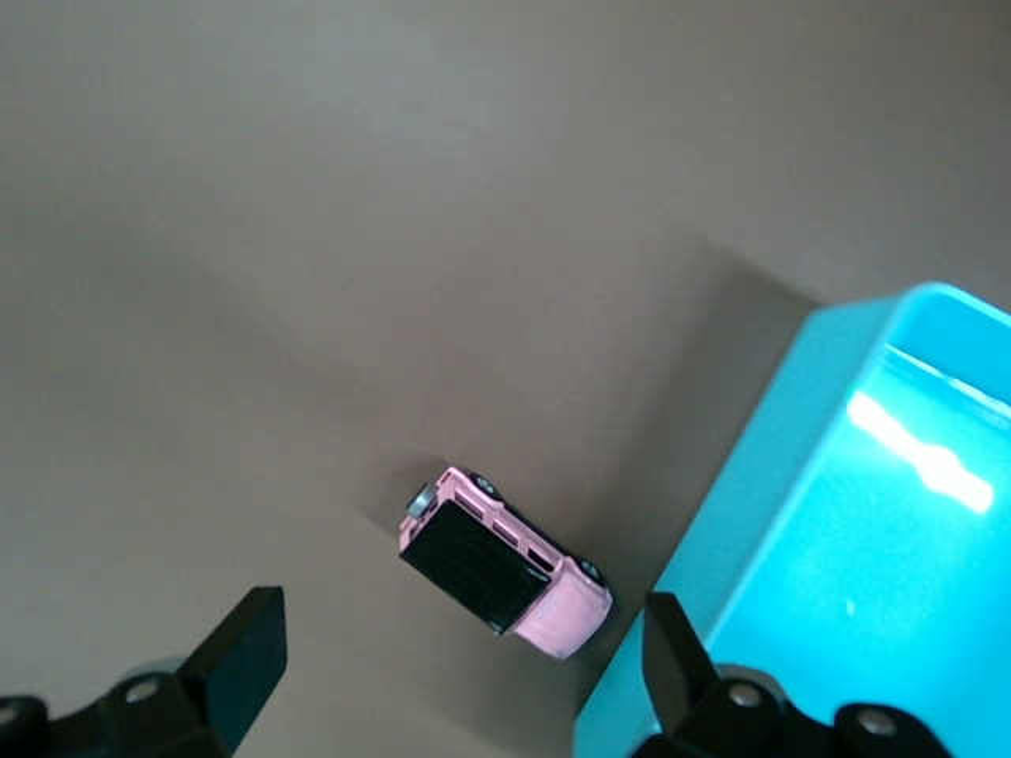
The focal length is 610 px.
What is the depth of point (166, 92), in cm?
33.1
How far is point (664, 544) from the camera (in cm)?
35.7
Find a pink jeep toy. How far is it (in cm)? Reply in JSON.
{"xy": [465, 537], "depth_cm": 31.5}
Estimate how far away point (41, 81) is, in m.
0.332
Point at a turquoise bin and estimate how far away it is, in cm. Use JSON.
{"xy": [841, 564], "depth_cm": 34.9}
